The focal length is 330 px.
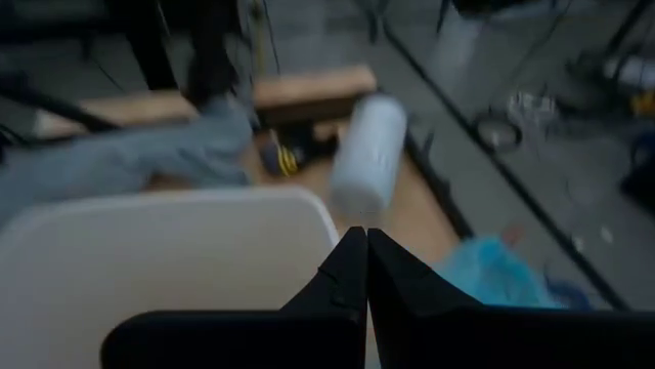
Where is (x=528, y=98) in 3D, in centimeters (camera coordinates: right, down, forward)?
(130.1, -57.0, 216.6)

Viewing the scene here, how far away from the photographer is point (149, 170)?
0.556 meters

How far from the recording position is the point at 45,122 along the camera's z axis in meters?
0.670

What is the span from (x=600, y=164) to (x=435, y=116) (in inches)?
36.43

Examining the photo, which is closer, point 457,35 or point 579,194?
point 579,194

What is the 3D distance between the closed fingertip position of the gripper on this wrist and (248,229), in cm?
16.2

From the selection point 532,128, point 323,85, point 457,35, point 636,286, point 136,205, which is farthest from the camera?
point 457,35

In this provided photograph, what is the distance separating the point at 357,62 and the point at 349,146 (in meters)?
2.013

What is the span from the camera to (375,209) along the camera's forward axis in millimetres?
527

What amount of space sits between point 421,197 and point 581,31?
3.250m

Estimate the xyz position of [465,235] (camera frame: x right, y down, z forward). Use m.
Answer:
(0.225, 0.082, 0.554)

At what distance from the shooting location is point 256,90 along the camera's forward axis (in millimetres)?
768

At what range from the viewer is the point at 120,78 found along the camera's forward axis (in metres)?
2.100

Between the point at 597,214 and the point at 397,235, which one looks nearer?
the point at 397,235

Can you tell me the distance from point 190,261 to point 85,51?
2760 millimetres

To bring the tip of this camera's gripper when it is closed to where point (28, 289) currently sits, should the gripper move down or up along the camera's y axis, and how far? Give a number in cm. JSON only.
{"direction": "down", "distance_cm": 5.0}

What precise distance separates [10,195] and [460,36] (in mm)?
2940

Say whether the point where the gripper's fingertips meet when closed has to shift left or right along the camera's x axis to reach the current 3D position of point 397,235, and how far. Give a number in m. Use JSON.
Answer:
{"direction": "right", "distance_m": 0.103}

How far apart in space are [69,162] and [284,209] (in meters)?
0.480

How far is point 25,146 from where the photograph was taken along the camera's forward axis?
1.913 ft

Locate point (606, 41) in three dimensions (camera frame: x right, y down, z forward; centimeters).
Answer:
(227.2, -118.6, 271.0)

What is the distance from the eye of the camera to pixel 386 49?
250.8 centimetres

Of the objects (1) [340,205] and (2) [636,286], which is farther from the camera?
(2) [636,286]

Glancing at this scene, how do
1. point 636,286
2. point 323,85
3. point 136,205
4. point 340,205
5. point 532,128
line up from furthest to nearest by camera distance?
point 532,128
point 636,286
point 323,85
point 340,205
point 136,205

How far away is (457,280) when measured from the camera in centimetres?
37.0

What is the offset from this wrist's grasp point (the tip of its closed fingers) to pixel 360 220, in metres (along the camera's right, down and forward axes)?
(0.041, 0.040, 0.450)

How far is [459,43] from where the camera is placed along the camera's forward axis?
2.614 m
